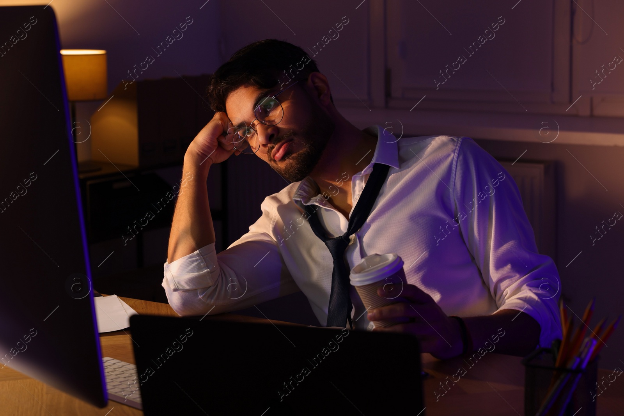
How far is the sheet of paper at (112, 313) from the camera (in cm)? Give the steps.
Edges: (95, 312), (136, 312)
Physical size ≈ 9.6 cm
Size in the image = 136 − 95 = 41 px
Focal length ≈ 620 px
Depth = focal length × physical size ÷ size in the image = 620 × 9.6 ÷ 41 = 145.2 cm
